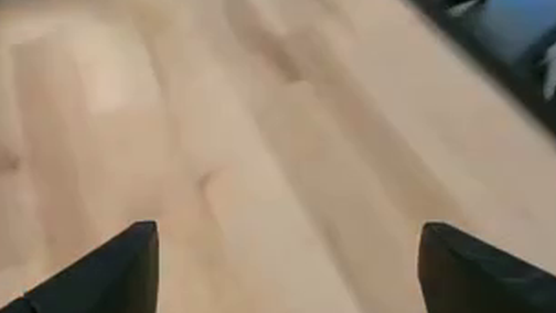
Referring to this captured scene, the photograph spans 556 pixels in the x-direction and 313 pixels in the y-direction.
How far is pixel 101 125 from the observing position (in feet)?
1.20

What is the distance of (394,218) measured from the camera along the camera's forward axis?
1.006ft

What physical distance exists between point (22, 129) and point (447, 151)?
25.9cm

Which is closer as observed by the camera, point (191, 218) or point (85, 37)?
point (191, 218)

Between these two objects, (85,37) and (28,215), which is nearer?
(28,215)

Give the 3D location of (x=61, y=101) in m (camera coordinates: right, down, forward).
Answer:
(-0.144, -0.036, 0.383)

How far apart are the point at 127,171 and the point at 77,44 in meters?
0.13

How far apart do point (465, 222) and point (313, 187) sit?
0.08 metres

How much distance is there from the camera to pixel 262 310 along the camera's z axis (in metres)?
0.28

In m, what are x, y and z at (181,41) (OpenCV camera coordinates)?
(-0.069, -0.082, 0.415)

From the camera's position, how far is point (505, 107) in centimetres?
35.0

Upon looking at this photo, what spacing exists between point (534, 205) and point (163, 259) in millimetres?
189

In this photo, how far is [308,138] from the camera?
1.134 ft

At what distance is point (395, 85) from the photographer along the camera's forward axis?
36.9cm

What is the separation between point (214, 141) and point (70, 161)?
8.8cm

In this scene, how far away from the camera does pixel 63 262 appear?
0.30 metres

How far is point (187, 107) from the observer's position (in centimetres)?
37.0

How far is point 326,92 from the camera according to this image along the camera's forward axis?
37.0cm

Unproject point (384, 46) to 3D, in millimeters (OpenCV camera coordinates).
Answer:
(69, -72, 394)

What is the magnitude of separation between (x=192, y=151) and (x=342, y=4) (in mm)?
164
